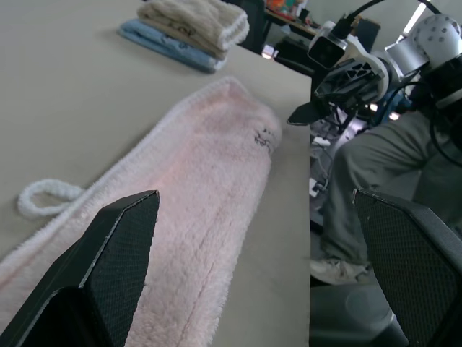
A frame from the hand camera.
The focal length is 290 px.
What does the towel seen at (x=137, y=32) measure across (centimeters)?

around 2.8 cm

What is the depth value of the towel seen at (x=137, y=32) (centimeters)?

around 46.4 cm

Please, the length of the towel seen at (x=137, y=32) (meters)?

around 0.172 m

